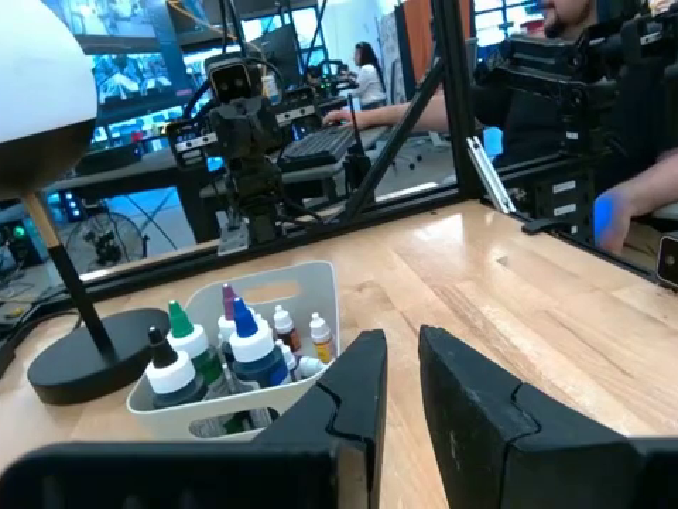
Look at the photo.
What is the distance between the camera and the surface at (31, 178) (cm)? Digits only.

42.4

In this image, which is closer: the surface at (213, 426) or the surface at (144, 291)?

surface at (213, 426)

Report the depth value at the surface at (421, 91). In cm, please. Digits only.

73.7

What's the distance from my viewpoint to the surface at (599, 140) (cm)? Digits only.

80.3

Depth to the surface at (623, 299), please. In cm, please. Digits only.

41.3

How far is the surface at (150, 423) from me, looking through this camera (cm)? Digits only.

27.9

I'm wondering how far the surface at (599, 140) is from the surface at (150, 423). In cm, please. Digits only.

84.2

